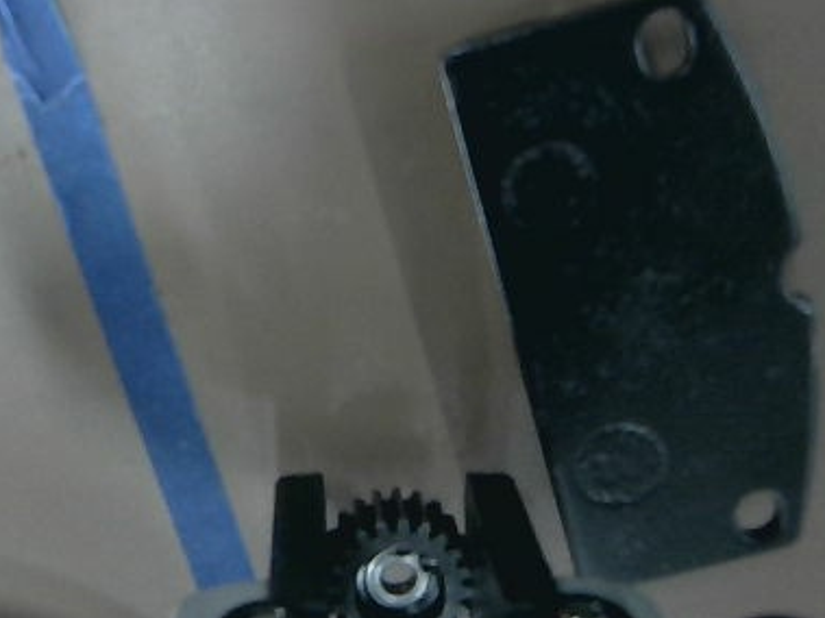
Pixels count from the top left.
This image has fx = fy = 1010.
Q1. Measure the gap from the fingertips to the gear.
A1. 2.0 cm

